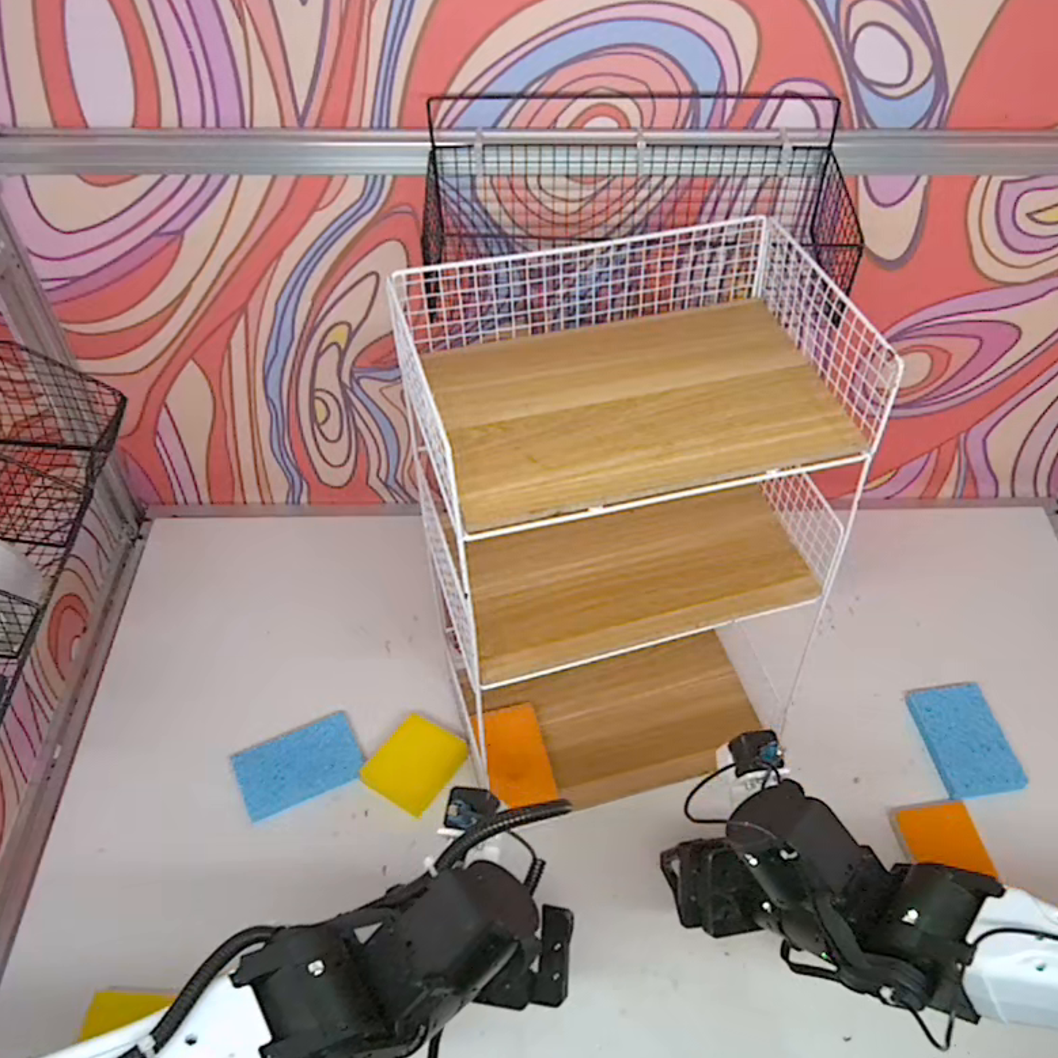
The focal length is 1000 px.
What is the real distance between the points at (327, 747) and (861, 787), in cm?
53.6
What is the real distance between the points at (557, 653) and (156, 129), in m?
0.62
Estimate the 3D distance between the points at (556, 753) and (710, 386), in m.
0.41
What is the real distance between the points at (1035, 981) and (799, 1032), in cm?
35.7
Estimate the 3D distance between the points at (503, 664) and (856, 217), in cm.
60.9
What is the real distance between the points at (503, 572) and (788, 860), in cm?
34.4
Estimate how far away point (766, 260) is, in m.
0.80
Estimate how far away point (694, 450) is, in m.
0.69
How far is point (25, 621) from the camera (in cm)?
74.0
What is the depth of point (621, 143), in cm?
91.0
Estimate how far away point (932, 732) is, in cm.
102.0
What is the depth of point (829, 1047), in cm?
83.7
